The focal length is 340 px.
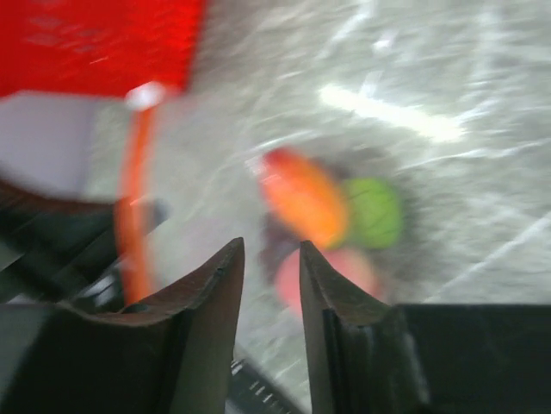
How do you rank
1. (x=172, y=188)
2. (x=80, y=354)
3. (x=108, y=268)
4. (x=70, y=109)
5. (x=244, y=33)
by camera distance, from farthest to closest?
1. (x=70, y=109)
2. (x=172, y=188)
3. (x=244, y=33)
4. (x=108, y=268)
5. (x=80, y=354)

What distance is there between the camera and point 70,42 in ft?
1.10

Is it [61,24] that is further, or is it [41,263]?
[61,24]

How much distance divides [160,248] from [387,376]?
0.56 meters

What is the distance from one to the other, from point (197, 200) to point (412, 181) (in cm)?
30.1

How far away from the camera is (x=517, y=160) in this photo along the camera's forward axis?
27.4 centimetres

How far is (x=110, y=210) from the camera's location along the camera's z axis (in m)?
0.25

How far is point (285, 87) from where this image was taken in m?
0.40

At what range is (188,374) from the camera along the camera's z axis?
0.07m

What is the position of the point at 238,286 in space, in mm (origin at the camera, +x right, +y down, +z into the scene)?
(-16, 30, 125)

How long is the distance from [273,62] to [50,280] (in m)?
0.32

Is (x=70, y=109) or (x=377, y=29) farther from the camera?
(x=70, y=109)

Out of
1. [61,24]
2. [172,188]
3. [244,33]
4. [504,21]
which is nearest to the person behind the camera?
[504,21]

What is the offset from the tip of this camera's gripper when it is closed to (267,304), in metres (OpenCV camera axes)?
(-0.013, 0.109, 0.283)

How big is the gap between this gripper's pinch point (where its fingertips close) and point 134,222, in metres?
0.15

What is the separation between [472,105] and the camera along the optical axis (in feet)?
0.95

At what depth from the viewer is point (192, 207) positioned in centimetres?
49.9

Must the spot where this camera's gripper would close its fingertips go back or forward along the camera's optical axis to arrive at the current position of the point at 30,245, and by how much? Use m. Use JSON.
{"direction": "forward", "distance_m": 0.069}

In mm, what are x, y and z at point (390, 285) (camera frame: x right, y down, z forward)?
(109, 81, 341)

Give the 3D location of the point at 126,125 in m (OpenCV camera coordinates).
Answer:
(-0.267, -0.137, 0.580)

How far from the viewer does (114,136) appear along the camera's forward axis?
60.6 centimetres

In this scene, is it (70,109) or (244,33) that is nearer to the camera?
(244,33)

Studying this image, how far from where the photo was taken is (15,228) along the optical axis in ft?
0.70

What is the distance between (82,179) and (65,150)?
6.7 cm

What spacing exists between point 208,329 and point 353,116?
1.018 ft

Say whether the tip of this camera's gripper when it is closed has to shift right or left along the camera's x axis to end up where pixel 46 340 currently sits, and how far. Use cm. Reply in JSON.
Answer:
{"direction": "left", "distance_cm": 1.7}

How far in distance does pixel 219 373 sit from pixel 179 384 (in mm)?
30
